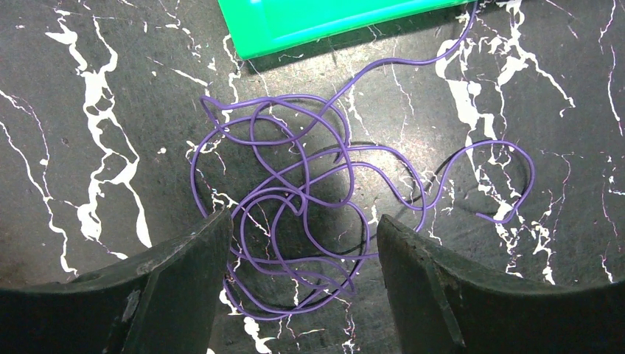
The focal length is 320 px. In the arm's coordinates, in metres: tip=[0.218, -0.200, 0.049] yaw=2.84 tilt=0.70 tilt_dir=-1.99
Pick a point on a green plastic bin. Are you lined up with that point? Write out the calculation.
Green plastic bin: pixel (272, 25)
Where the gripper would land if it went straight down: (298, 206)
Gap right in the image ≈ -0.012 m
Gap up in the image ≈ 0.082 m
Image right, in the arm's axes = (cos(yaw), sin(yaw)) = (cos(2.84), sin(2.84)) = (-0.955, 0.297)
Image up, in the arm's axes = (-sin(yaw), cos(yaw)) = (-0.297, -0.955)
Move = gap right * image right + gap up * image up = -0.012 * (-0.955, 0.297) + 0.082 * (-0.297, -0.955) = (-0.013, -0.082) m
Goal = tip + move = (0.218, -0.200) + (-0.013, -0.082) = (0.205, -0.282) m
Distance to move = sqrt((-0.013)^2 + (-0.082)^2) = 0.083 m
Lined up (within 0.02 m)? 0.083 >= 0.02, so no
